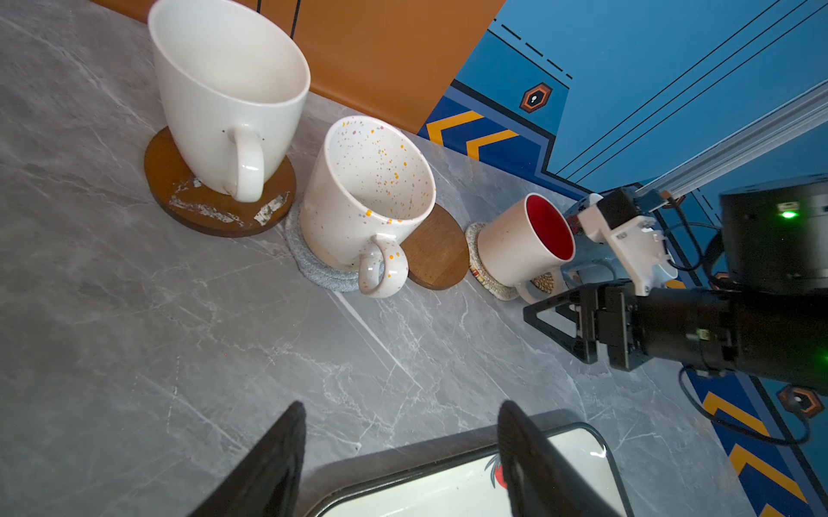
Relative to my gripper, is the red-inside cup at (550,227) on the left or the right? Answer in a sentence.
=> To line up with the red-inside cup at (550,227), the gripper must shift right.
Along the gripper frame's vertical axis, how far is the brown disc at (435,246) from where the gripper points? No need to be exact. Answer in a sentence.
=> For the arm to point straight at the brown disc at (435,246), its up/down shift in the gripper's frame is 6 cm down.
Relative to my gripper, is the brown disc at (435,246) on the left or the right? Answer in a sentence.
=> To line up with the brown disc at (435,246), the gripper must shift right.
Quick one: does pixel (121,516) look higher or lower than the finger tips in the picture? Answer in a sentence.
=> In the picture, pixel (121,516) appears lower than the finger tips.
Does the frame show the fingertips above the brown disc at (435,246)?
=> No.
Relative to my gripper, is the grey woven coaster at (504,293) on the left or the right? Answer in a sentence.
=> To line up with the grey woven coaster at (504,293), the gripper must shift right.
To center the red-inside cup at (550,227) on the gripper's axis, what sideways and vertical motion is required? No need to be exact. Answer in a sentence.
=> The alignment correction needed for the red-inside cup at (550,227) in the gripper's own frame is 19 cm right and 5 cm down.
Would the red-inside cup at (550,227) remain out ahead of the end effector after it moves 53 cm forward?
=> No
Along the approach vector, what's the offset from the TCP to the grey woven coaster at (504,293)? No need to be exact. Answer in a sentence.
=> Looking down the gripper's axis, the fingertips are behind the grey woven coaster at (504,293) by 25 cm.
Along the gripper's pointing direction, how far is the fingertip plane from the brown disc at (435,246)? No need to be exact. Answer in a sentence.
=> In the gripper's forward direction, the gap from the tips to the brown disc at (435,246) measures 24 cm.
